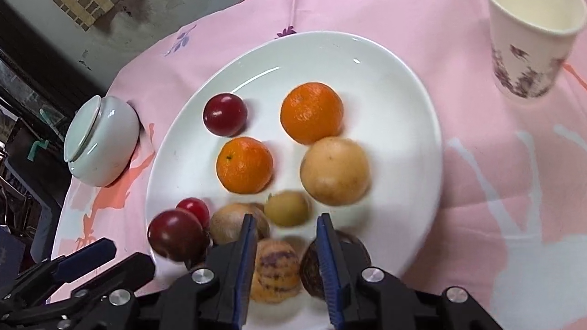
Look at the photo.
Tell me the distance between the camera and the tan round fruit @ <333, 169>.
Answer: 6.6 in
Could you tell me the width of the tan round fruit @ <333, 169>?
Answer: 1.7 in
